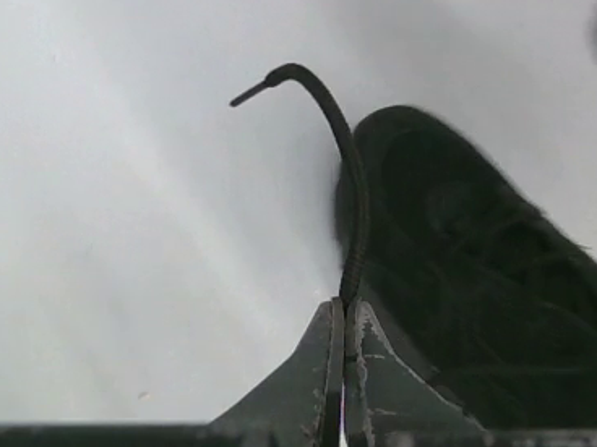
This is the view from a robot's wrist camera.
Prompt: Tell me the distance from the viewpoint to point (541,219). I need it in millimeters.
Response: 288 millimeters

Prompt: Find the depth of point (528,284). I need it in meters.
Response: 0.276 meters

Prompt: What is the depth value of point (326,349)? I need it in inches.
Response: 4.3 inches

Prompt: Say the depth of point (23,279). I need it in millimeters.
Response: 364 millimeters

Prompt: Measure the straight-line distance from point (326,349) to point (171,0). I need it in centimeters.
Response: 36.1 centimeters

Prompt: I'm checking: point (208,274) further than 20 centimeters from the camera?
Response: Yep

